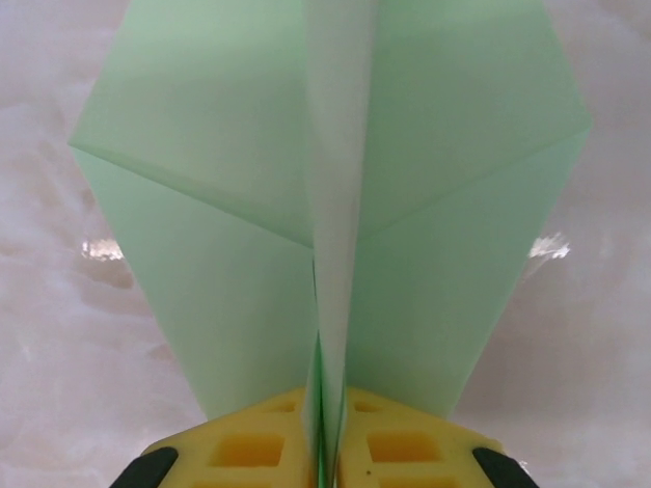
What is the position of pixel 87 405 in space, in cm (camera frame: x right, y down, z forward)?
(-5.9, 4.0, 9.9)

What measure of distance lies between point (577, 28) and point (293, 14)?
62 mm

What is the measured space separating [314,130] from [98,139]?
1.94 inches

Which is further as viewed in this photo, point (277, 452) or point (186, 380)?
point (186, 380)

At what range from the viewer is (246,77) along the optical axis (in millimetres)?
90

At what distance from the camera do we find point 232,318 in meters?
0.095

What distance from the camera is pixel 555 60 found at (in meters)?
0.089

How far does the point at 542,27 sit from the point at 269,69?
0.060 meters

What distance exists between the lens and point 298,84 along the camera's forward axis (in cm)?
9.1

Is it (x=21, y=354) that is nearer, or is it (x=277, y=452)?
(x=277, y=452)

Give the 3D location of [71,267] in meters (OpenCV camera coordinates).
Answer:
(-0.060, 0.006, 0.096)

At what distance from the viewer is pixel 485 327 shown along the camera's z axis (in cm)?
9.4

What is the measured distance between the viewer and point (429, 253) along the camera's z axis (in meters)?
0.091

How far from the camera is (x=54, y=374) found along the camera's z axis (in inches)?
3.87

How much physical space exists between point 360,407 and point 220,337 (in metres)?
0.037

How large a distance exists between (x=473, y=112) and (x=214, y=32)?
59mm

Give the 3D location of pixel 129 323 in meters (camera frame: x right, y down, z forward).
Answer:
(-0.047, 0.019, 0.097)

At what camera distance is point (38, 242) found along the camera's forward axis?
0.095m

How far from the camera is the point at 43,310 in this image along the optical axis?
9.7cm

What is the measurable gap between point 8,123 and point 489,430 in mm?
134

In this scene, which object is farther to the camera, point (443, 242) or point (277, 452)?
point (443, 242)
